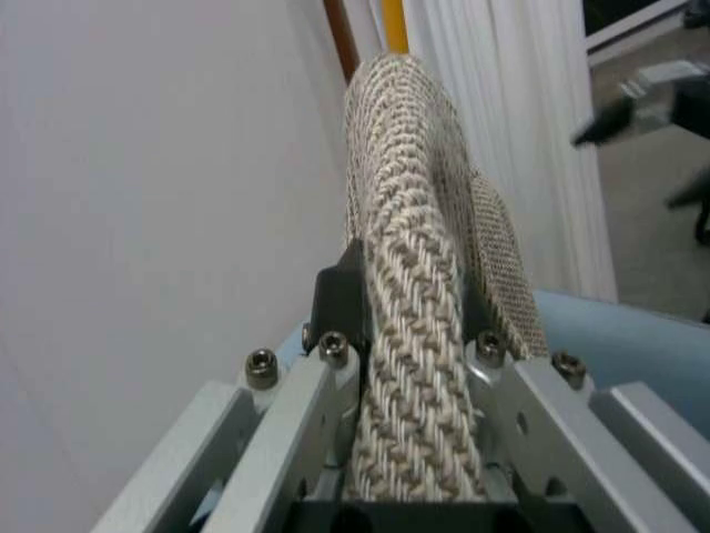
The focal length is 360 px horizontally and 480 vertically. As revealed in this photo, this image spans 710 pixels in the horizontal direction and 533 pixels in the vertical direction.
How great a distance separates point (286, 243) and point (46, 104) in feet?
1.51

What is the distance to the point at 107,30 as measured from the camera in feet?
1.94

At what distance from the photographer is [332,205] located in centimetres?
100.2

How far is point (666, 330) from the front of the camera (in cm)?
57.8

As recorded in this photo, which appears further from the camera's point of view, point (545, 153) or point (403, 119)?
point (545, 153)

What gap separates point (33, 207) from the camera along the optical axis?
49.0 cm

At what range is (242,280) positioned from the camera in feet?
2.42

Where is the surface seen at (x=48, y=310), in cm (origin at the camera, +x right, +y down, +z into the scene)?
(-41.1, 4.6, 48.7)

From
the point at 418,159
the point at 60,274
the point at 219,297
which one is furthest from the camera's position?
the point at 219,297

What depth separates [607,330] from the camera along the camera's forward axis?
627mm

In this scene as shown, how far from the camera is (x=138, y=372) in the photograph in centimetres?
56.5

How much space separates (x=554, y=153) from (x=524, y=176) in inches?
3.58

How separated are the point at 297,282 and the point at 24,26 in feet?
1.83

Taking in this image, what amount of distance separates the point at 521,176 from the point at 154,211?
3.279 ft

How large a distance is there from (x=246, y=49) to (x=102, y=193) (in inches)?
16.65

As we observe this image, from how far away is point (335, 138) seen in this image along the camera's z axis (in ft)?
3.46

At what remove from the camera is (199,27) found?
73.3 centimetres

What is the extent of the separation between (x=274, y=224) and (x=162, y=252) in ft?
0.86

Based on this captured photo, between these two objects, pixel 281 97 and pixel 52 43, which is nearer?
pixel 52 43

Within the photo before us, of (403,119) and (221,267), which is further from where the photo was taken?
(221,267)

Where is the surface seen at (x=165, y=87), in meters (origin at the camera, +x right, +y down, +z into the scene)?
(-0.341, -0.247, 0.663)

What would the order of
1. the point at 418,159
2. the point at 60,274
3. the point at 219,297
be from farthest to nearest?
the point at 219,297 → the point at 60,274 → the point at 418,159

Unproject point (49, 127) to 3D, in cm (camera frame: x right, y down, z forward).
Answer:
(-43.2, -14.9, 51.4)
